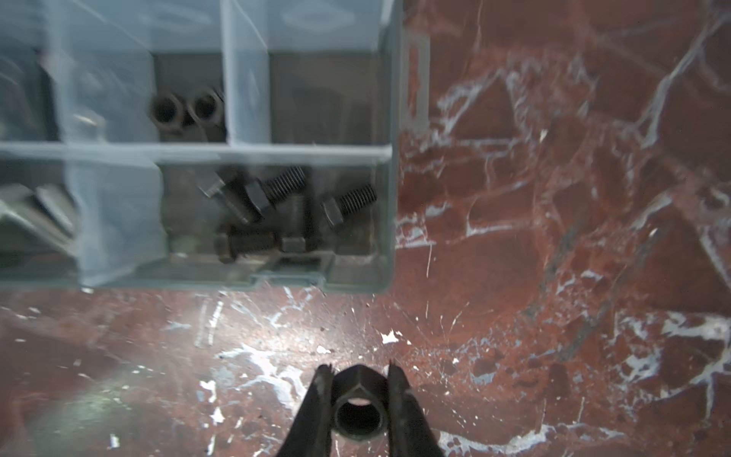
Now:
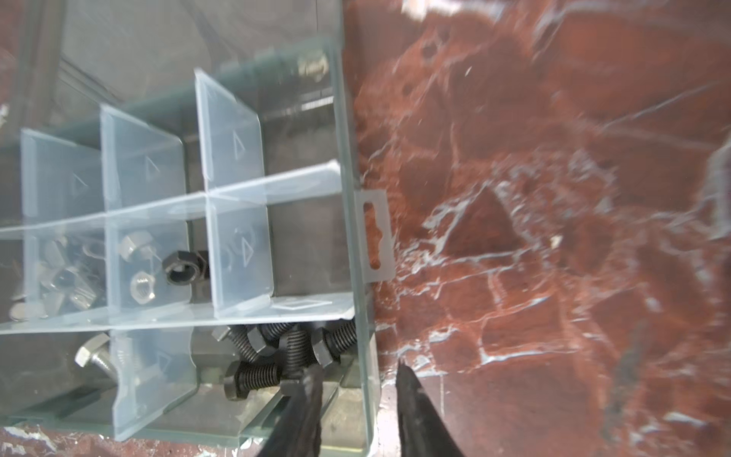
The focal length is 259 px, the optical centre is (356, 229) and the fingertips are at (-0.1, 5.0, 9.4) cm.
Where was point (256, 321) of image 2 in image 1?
[278, 154]
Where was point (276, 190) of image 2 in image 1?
[298, 18]
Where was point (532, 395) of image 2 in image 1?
[498, 261]
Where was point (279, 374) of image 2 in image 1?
[278, 237]
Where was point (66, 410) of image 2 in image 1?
out of view
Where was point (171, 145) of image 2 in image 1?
out of view
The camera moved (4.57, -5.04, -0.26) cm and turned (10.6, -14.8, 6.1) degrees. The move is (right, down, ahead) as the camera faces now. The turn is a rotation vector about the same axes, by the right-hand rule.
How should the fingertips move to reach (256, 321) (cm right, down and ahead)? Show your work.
In image 1: (278, 154)
Lens distortion: small
Corrected for the turn = (278, 154) rotated by (-10.6, 14.8, -6.1) degrees = (344, 211)
Parallax in y = 211 - 321 = -110 px
Pixels from centre = 211 - 229 = -18 px
Depth = (focal length * move down - pixels from centre * move ahead) / parallax = (259 * (-5.04) - (-18) * (-0.26)) / (-110) = (-1305.36 - 4.68) / (-110) = -1310.04 / (-110) = 11.9 cm
Right of the camera ~ -4.6 cm
Down from the camera ~ 3.9 cm
Offset = (right, down, depth) - fingertips = (-4.6, 3.9, 11.9) - (-0.1, 5.0, 9.4) = (-4.5, -1.1, 2.5) cm
Between the fingers? no
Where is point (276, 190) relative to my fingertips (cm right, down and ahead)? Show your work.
In image 1: (298, 18)
Lens distortion: small
Corrected for the turn = (298, 18) rotated by (-10.6, 14.8, -6.1) degrees = (352, 96)
Parallax in y = 96 - 190 = -94 px
Pixels from centre = 96 - 229 = -133 px
Depth = (focal length * move down - pixels from centre * move ahead) / parallax = (259 * (-5.04) - (-133) * (-0.26)) / (-94) = (-1305.36 - 34.58) / (-94) = -1339.94 / (-94) = 14.3 cm
Right of the camera = (x - centre x) * depth / focal length = (276 - 356) * 14.3 / 259 = -4.4 cm
Down from the camera = (y - centre y) * depth / focal length = (190 - 229) * 14.3 / 259 = -2.2 cm
Offset = (right, down, depth) - fingertips = (-4.4, -2.2, 14.3) - (-0.1, 5.0, 9.4) = (-4.3, -7.2, 4.9) cm
Between the fingers? no
